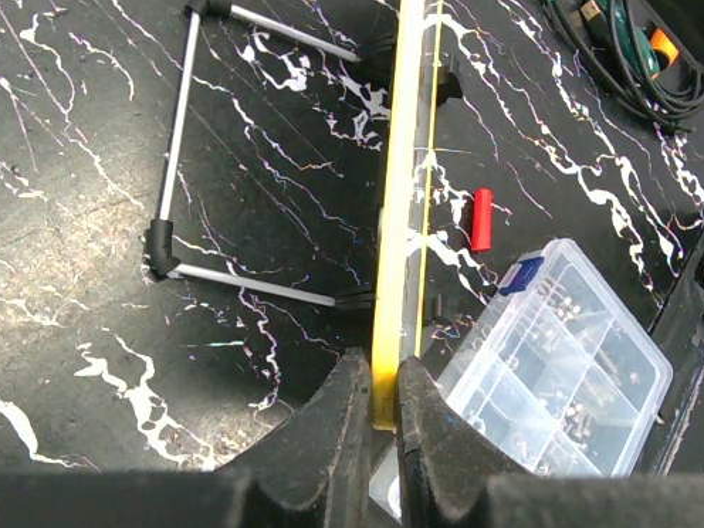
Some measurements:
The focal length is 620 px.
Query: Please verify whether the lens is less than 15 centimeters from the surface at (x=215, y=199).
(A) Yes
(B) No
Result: B
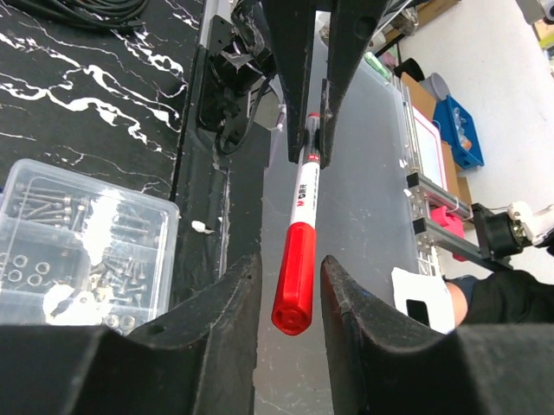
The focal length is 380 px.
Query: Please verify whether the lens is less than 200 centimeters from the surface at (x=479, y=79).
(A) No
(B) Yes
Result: A
